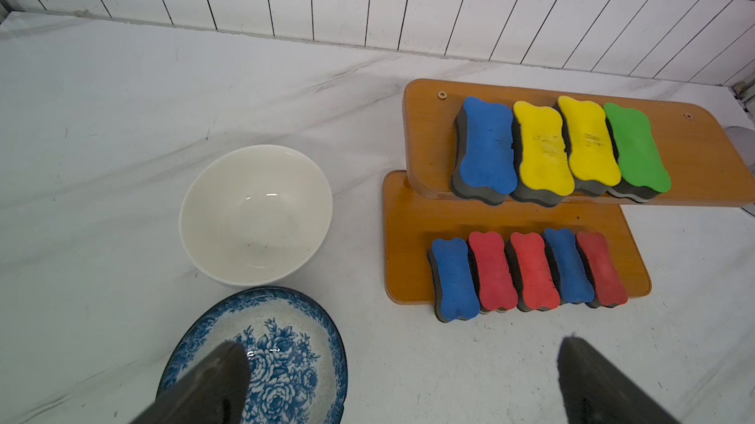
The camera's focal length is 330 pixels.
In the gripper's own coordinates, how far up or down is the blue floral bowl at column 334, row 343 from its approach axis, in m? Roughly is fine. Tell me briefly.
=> You'd move 0.13 meters down.
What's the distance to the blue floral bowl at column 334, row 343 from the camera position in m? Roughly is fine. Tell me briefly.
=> 0.24 meters.
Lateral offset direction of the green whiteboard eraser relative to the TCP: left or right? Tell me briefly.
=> Right, as far as I can tell.
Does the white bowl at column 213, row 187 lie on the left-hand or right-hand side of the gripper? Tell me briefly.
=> Left, I think.
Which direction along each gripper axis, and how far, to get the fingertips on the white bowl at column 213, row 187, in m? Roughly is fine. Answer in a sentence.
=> Go 0.16 meters to the left, 0.06 meters down and 0.18 meters forward.
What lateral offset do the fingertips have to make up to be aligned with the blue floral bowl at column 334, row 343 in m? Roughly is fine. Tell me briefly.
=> It's 0.04 meters to the left.
